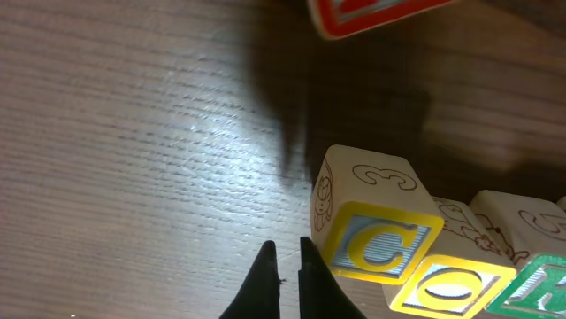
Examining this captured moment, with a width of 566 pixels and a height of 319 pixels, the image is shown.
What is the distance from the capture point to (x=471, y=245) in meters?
0.085

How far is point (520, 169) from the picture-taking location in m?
0.101

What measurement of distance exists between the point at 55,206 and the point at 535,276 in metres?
0.176

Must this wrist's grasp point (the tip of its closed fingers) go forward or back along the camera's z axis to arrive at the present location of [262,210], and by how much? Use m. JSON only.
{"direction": "forward", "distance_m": 0.021}

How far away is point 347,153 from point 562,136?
0.071m

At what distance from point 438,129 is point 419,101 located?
13 millimetres

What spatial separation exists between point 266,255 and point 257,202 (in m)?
0.035

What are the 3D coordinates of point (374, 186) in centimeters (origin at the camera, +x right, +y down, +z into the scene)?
(2.7, 0.8, 8.1)

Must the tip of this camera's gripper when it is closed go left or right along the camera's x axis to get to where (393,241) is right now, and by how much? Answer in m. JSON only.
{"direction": "right", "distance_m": 0.031}

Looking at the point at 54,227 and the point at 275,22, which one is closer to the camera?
the point at 275,22

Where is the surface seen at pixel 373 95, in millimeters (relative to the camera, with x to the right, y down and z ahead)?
(29, -20, 90)

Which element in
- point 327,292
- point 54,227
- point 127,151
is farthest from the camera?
point 54,227

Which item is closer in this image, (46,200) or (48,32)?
(48,32)

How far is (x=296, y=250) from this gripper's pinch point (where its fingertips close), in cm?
3.4

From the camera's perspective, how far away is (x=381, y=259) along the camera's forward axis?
0.081 metres

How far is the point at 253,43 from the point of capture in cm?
8.4

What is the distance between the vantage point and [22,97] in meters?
0.096

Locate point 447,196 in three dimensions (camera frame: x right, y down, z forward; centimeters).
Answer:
(6.3, 1.5, 10.8)

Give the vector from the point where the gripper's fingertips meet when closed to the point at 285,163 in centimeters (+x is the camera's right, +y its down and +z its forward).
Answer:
(0.2, -3.3, 0.9)

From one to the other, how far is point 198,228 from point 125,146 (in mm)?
45

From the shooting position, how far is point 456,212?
0.099 meters

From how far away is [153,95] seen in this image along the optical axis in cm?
9.3

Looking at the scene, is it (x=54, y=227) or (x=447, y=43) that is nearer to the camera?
(x=447, y=43)

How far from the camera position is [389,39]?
82mm

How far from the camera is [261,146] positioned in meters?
0.101

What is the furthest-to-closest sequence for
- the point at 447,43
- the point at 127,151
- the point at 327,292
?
1. the point at 127,151
2. the point at 447,43
3. the point at 327,292

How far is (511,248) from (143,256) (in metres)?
0.145
